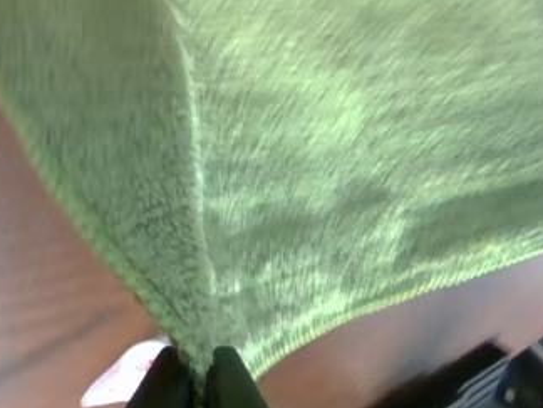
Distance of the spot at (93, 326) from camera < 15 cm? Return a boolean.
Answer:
False
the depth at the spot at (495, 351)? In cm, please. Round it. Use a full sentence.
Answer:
The spot at (495, 351) has a depth from the camera of 61 cm.
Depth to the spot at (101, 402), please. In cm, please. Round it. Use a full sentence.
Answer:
The camera is separated from the spot at (101, 402) by 26 cm.
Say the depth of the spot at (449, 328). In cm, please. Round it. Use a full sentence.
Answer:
The z-distance from the camera to the spot at (449, 328) is 51 cm.
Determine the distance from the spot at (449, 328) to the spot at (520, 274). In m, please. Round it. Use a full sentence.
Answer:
The real-world distance between the spot at (449, 328) and the spot at (520, 274) is approximately 0.11 m.
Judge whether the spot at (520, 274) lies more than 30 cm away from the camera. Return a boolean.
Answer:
True
